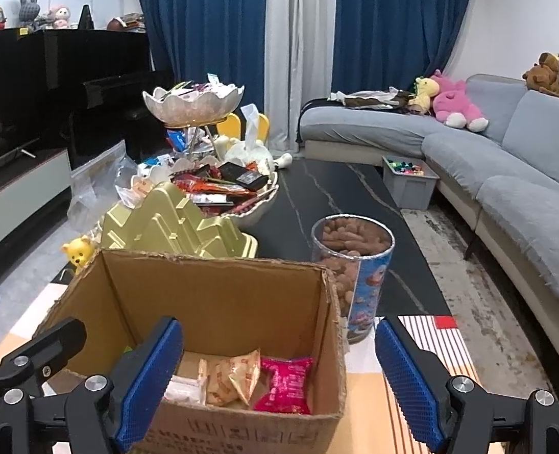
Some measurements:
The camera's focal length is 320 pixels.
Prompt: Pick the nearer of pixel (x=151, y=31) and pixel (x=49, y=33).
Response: pixel (x=49, y=33)

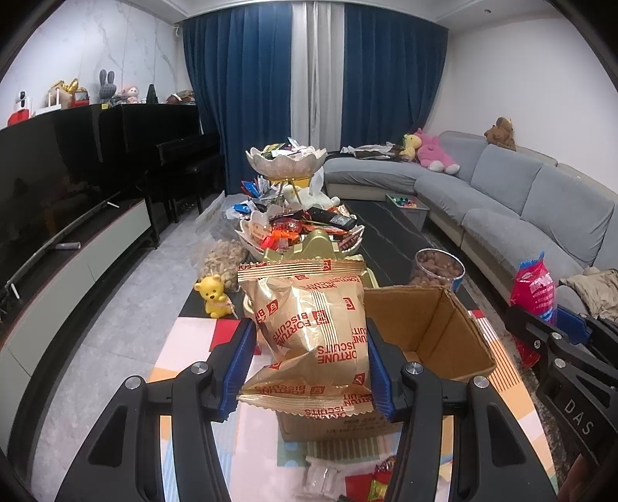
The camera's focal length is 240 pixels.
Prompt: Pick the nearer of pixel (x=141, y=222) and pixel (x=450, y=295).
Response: pixel (x=450, y=295)

